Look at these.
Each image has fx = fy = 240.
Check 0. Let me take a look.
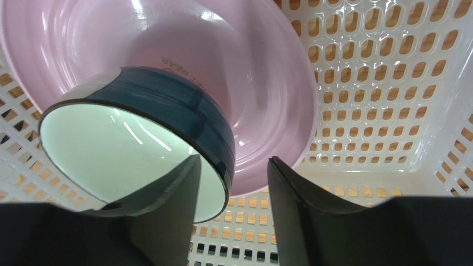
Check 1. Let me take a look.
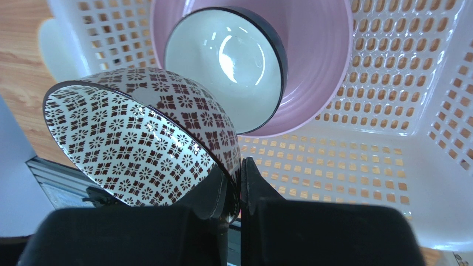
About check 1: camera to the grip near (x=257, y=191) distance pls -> 8.7 cm.
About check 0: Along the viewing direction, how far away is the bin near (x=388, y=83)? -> 14.4 cm.
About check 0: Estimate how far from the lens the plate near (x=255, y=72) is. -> 15.5 cm.
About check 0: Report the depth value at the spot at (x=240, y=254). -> 19.3 cm.
